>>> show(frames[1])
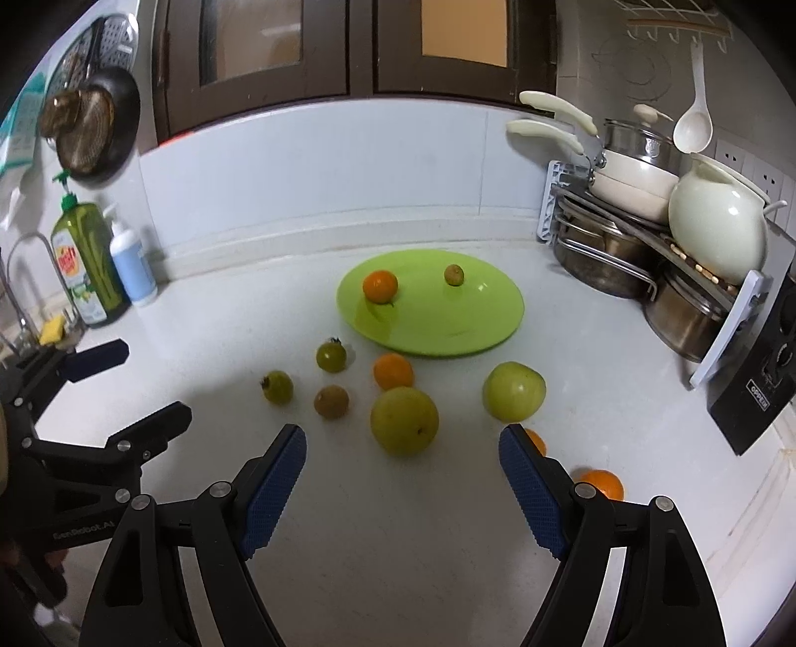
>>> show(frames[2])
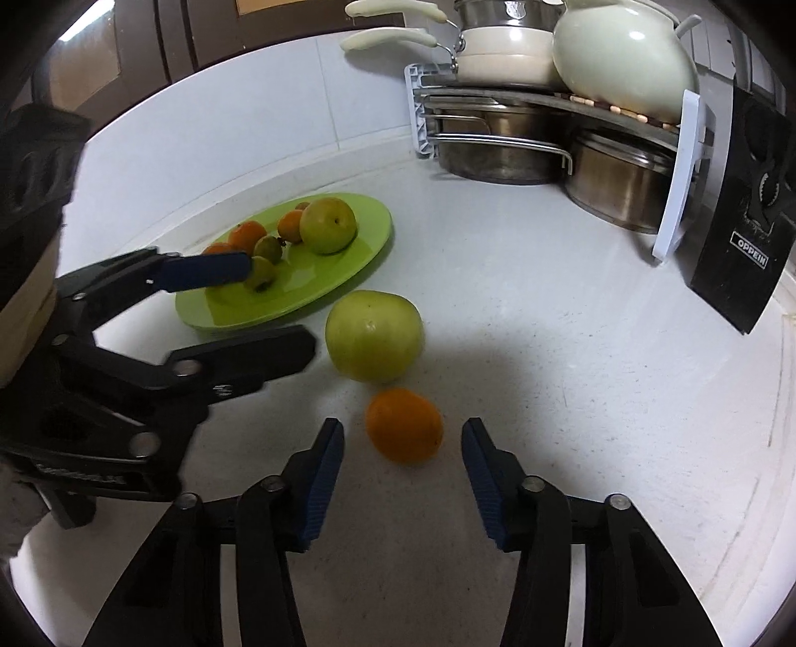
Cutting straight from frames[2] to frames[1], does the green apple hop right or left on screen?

right

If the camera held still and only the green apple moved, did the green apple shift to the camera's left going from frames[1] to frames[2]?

yes

